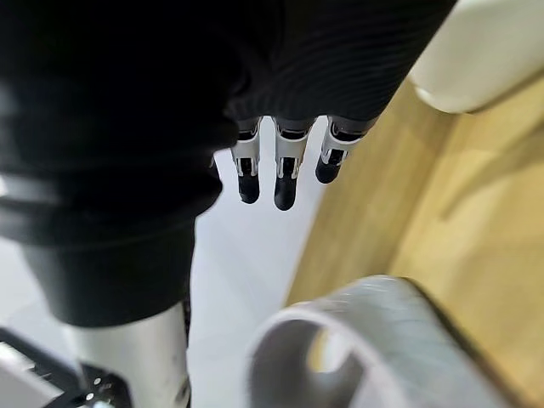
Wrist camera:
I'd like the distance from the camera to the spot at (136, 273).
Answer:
53 mm
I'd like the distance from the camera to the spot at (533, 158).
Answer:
104 mm
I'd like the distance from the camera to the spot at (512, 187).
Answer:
110 mm
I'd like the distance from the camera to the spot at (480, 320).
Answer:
104 mm
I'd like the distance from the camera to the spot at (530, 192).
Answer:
100 mm
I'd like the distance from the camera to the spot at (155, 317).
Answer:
61 mm
